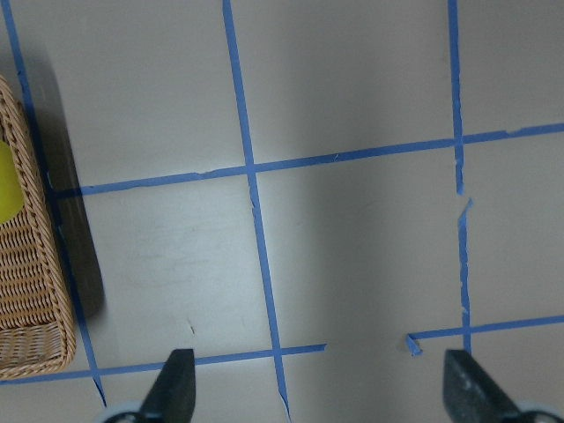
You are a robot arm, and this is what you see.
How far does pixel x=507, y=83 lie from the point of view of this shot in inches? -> Roughly 17.9 in from the viewpoint.
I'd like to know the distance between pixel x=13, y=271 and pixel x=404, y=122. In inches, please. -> I'd say 19.5 in.
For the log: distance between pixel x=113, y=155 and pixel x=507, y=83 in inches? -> Straight line: 17.9 in.
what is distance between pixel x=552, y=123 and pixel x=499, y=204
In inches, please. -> Looks like 4.2 in.
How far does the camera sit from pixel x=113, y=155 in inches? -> Looks like 18.8 in.
